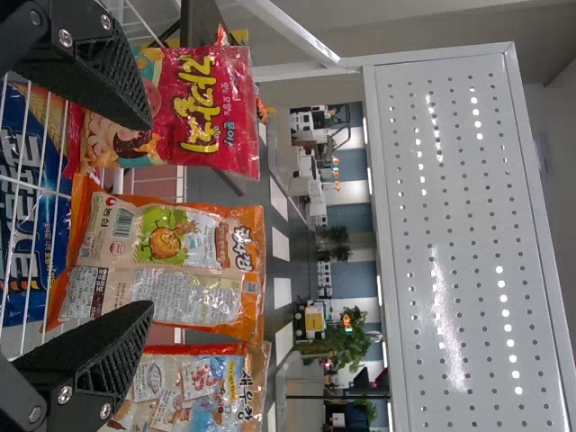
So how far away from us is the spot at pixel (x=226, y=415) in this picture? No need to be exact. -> 0.38 m
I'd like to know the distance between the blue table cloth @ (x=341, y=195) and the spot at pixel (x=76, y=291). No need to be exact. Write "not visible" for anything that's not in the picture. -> not visible
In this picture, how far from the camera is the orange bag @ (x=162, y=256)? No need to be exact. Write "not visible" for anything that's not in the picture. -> 0.38 m
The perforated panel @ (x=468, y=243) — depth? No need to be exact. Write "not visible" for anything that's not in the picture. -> 0.40 m
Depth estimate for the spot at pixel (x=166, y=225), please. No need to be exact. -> 0.39 m
